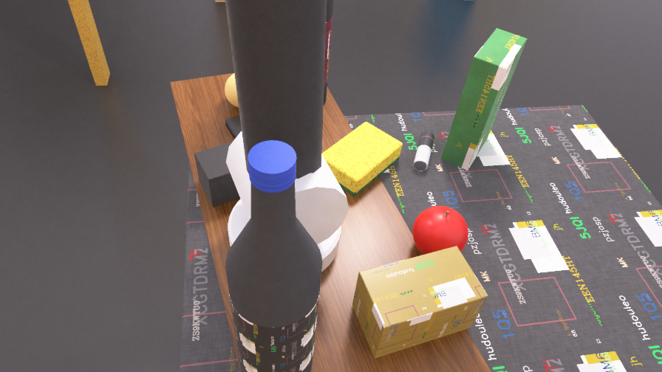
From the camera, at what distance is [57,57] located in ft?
6.86

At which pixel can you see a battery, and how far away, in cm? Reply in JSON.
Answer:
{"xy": [423, 151], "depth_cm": 74.5}

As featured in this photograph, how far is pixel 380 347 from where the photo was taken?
52.2 cm

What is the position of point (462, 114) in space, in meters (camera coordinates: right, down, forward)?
(0.183, -0.099, 0.697)

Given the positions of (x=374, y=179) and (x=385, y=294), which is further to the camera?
(x=374, y=179)

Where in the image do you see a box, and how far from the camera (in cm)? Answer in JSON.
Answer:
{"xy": [482, 97], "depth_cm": 66.4}

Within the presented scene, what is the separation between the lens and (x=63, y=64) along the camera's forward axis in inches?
81.04

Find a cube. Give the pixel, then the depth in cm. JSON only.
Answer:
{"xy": [216, 175], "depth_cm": 63.4}

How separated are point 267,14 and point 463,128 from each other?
0.42m

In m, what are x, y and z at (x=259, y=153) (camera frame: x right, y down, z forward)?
(-0.044, -0.020, 0.312)

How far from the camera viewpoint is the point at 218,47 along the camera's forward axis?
2.22m

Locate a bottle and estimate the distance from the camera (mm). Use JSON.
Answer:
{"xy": [274, 270], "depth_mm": 358}

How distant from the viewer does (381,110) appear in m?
2.00

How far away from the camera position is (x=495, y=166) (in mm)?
765

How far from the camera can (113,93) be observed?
1955mm

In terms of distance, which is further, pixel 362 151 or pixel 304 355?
pixel 362 151

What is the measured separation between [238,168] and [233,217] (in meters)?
0.09

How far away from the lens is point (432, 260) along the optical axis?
548 millimetres

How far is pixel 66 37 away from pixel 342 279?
211.5cm

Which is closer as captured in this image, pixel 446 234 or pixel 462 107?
pixel 446 234
